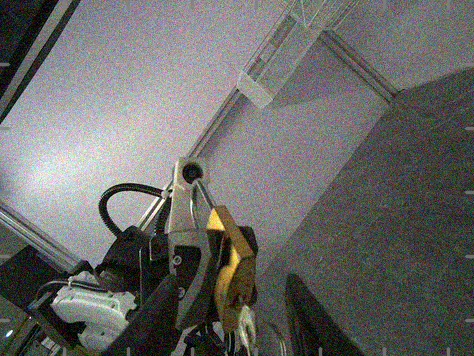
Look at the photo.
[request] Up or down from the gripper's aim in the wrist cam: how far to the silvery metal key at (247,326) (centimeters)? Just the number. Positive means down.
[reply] 2.6
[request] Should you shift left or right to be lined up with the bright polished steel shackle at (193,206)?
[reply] left
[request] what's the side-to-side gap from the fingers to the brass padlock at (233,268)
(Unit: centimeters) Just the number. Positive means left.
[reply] -0.2
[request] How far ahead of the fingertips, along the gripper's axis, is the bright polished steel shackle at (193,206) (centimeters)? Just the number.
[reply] 10.8
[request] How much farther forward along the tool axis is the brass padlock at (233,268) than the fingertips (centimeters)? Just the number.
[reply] 1.2
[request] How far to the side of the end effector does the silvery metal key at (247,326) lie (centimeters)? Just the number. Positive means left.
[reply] -0.9
